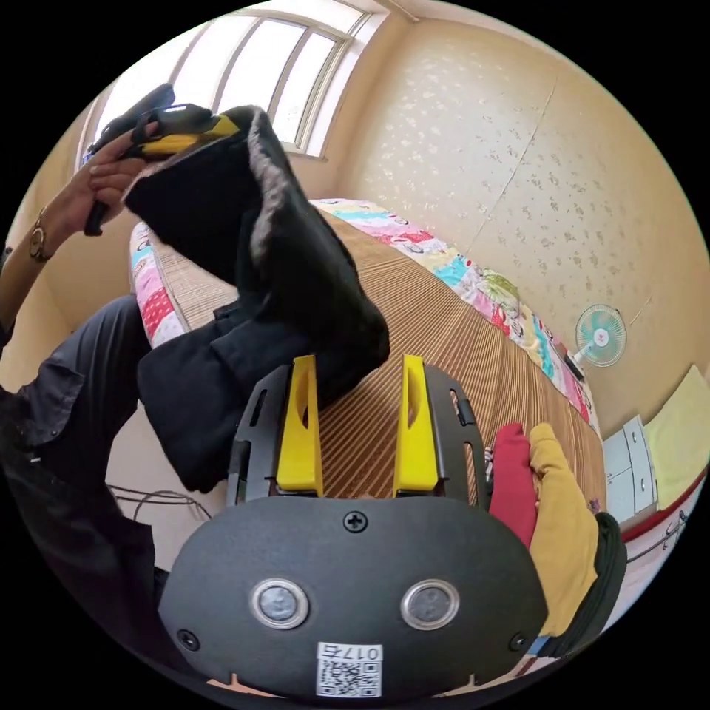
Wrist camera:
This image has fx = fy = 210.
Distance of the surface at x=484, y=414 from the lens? About 38.3 centimetres.
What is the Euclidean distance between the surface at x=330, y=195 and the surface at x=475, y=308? Approximately 159.7 centimetres.
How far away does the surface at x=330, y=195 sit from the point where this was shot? Somewhere near 144.7 centimetres.
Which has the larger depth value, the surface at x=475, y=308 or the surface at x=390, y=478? My answer is the surface at x=475, y=308.
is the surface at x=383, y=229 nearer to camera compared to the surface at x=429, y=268 No.
